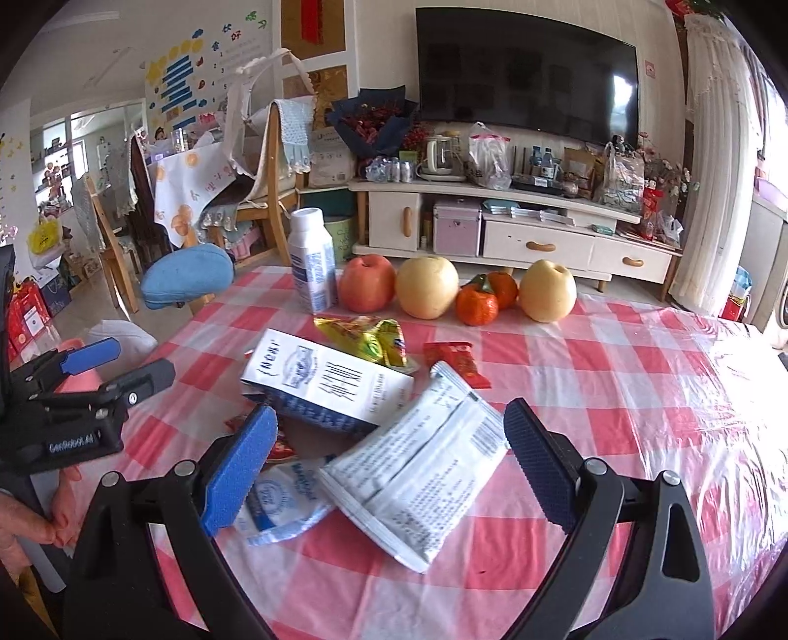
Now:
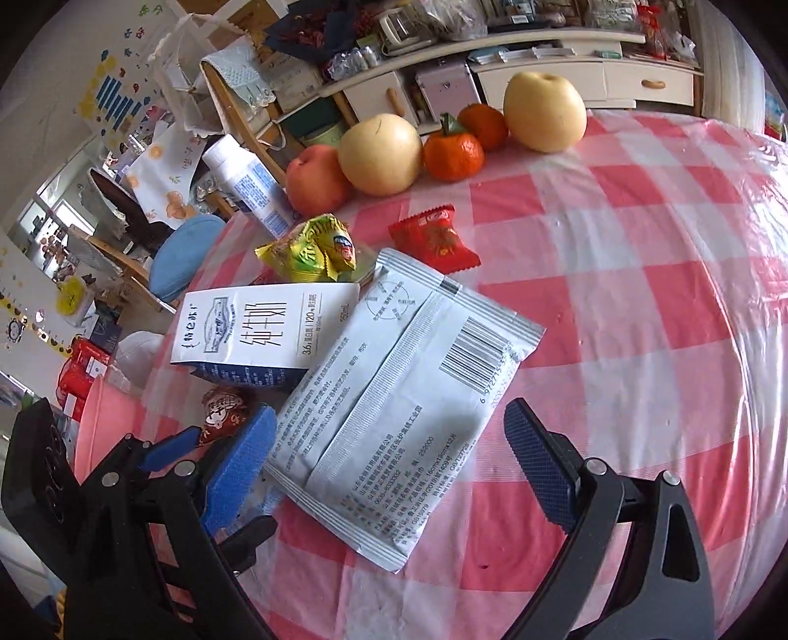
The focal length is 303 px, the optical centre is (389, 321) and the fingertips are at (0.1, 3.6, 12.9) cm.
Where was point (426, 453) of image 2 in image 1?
[457, 489]
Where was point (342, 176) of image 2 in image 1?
[391, 290]
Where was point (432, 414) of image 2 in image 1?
[463, 466]
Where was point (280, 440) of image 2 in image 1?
[358, 465]
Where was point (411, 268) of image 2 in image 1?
[455, 378]
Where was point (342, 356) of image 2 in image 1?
[414, 420]
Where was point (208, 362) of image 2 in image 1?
[288, 393]
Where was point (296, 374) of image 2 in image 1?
[362, 425]
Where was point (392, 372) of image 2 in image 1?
[444, 437]
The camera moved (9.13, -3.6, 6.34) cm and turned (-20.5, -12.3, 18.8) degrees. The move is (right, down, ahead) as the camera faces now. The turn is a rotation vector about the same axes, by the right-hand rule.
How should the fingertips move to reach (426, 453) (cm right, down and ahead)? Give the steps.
Same point in image 1: (457, 489)
Lens distortion: too large to triangulate
Estimated depth ≈ 12.0 cm
Right of the camera ≈ 1.6 cm
Down from the camera ≈ 5.6 cm
Offset = (right, down, depth) - fingertips = (1.6, 5.6, 12.0) - (0.1, 3.6, 12.9) = (1.5, 2.0, -0.9) cm
Between the fingers? maybe
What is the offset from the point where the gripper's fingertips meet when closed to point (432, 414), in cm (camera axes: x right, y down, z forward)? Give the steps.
Same point in image 1: (463, 466)
Lens distortion: too large to triangulate
Estimated depth ≈ 12.4 cm
Right of the camera ≈ 1.9 cm
Down from the camera ≈ 4.0 cm
Offset = (right, down, depth) - fingertips = (1.9, 4.0, 12.4) - (0.1, 3.6, 12.9) = (1.8, 0.4, -0.5) cm
Between the fingers? yes
